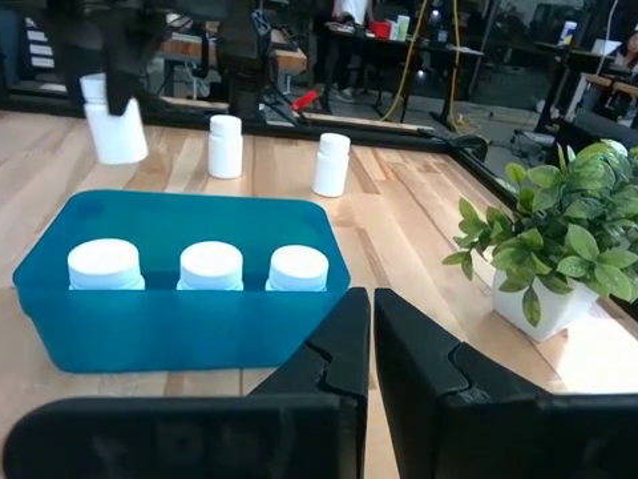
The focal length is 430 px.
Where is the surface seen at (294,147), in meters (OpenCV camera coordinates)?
(-0.038, -0.146, 0.683)

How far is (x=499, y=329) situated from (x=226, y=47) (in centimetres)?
52.6

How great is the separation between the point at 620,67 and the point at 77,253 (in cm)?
381.0

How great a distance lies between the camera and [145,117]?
0.678m

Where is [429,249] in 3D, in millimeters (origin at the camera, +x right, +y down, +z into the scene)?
(120, 11, 460)

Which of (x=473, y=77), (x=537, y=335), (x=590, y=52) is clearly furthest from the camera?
(x=473, y=77)

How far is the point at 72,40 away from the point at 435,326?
0.371 m

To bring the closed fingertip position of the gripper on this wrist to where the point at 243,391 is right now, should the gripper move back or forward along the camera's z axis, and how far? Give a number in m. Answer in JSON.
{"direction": "forward", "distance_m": 0.156}

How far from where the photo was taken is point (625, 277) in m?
0.264

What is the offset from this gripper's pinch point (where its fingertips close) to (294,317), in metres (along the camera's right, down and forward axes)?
(-0.030, 0.028, 0.146)

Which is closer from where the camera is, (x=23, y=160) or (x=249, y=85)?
(x=23, y=160)

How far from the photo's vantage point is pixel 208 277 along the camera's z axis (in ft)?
0.812

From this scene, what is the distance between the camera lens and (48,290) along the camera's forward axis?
8.97 inches

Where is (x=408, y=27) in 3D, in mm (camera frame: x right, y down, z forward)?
(757, -1780, 3557)

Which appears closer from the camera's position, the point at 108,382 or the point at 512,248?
the point at 108,382

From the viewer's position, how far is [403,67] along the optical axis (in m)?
3.698

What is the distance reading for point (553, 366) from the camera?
32.4cm

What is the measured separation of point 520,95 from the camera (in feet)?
13.695

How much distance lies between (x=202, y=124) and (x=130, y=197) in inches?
15.27

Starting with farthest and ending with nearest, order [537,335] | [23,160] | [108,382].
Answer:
[23,160]
[537,335]
[108,382]

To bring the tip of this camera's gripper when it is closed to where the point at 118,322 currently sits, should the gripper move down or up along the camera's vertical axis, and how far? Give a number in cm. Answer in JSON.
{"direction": "down", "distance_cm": 2.8}

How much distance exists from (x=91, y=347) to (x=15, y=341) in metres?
0.067

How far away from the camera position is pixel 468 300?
15.26 inches

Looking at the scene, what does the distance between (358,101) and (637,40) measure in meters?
2.158

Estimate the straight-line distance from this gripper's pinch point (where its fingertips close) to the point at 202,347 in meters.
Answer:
0.182

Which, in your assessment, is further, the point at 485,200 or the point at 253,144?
the point at 253,144

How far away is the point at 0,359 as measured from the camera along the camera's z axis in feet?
0.872
